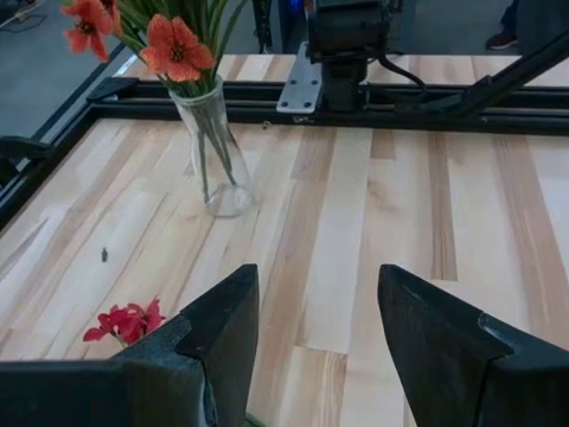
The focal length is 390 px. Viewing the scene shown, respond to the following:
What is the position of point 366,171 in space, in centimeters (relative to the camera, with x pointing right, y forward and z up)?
(9.5, 44.3, 4.8)

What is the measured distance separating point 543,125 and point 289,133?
11.86 inches

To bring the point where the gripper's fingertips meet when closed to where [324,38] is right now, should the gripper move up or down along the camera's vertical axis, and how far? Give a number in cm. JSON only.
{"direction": "up", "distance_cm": 21.0}

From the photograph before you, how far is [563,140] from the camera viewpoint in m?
0.44

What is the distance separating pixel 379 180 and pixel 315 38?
6.77 inches

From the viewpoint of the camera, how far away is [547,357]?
0.190 ft

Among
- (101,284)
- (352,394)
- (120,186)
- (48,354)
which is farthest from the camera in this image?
(120,186)

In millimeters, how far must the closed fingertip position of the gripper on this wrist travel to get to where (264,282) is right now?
255

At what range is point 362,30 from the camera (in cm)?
40.8

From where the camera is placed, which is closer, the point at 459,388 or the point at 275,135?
the point at 459,388

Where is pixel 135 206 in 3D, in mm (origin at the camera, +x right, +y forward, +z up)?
(-173, 444, 7)

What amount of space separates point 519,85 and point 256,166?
0.31 metres

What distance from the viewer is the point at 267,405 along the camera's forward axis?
28.7 centimetres

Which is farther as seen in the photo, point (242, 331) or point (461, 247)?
point (461, 247)

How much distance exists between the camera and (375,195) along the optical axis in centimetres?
41.8

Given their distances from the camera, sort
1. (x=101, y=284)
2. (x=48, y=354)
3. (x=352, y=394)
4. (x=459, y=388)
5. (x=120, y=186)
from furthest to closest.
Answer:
(x=120, y=186)
(x=101, y=284)
(x=48, y=354)
(x=352, y=394)
(x=459, y=388)

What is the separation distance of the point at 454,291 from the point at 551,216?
0.449 feet

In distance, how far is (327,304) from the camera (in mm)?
337

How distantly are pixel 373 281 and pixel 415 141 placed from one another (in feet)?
0.68

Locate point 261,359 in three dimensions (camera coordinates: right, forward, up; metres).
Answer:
(-0.019, 0.310, -0.119)

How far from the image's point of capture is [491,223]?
0.38 meters

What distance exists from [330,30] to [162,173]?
10.12 inches

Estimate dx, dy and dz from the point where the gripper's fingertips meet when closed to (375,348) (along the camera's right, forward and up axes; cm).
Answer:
(6.3, 19.8, -8.8)

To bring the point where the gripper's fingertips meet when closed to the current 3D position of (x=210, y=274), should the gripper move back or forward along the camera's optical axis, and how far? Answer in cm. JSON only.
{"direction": "forward", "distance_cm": 26.2}

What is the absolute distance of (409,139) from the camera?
47.3 cm

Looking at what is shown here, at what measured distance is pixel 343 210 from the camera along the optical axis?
1.339ft

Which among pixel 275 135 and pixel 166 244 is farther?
pixel 275 135
